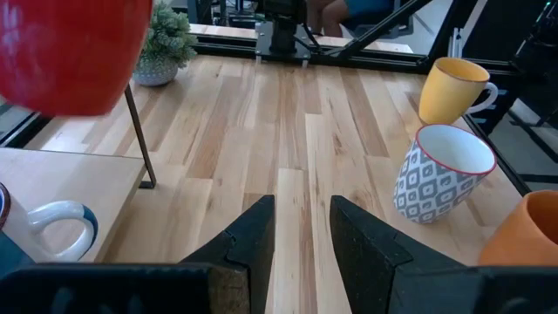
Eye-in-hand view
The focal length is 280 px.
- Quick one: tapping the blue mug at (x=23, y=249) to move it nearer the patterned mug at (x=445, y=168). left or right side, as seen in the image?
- left
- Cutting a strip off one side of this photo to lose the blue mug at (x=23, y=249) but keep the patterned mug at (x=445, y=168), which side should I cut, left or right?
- left
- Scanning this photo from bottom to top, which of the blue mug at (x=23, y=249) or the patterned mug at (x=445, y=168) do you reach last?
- the patterned mug
